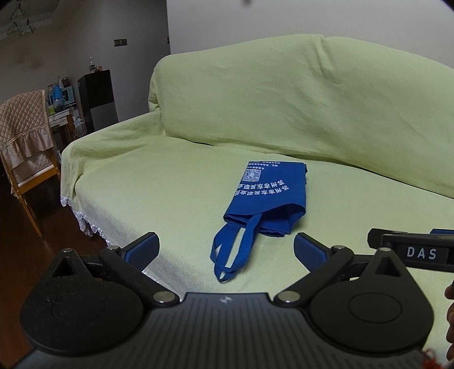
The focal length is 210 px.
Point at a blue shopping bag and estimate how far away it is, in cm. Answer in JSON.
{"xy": [269, 195], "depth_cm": 51.5}
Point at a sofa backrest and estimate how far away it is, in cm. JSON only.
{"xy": [283, 93], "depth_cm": 71.1}
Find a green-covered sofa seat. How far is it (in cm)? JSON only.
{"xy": [170, 193], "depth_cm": 65.7}
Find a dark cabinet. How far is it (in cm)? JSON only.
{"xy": [98, 99], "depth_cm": 200.6}
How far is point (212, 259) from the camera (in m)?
0.417
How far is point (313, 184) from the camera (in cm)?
62.0
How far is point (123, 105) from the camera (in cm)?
229.5
